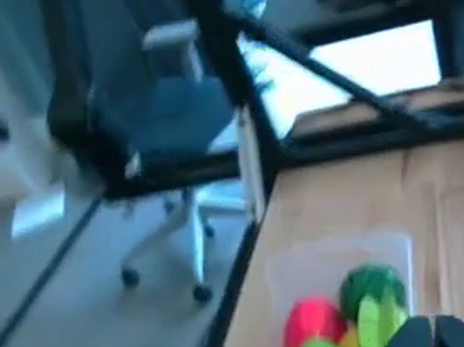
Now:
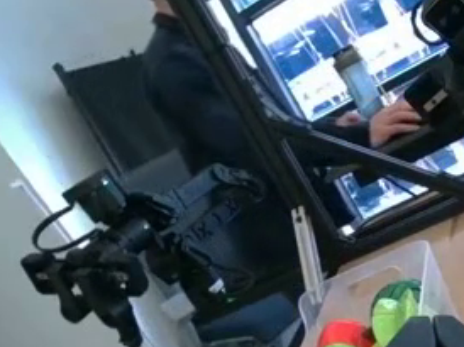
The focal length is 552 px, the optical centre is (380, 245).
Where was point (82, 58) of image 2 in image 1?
out of view
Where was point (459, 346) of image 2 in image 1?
on the gripper
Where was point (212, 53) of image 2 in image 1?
out of view
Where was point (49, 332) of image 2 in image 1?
out of view
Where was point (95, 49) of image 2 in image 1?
out of view
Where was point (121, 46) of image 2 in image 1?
out of view
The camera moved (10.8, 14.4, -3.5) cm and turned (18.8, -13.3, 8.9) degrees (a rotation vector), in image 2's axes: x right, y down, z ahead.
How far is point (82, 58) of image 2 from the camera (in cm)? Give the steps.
In image 1: out of view, so can't triangulate
Estimated depth ≈ 282.0 cm
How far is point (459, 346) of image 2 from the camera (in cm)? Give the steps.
In image 1: it moves with the camera, so can't triangulate
Estimated depth ≈ 9.0 cm
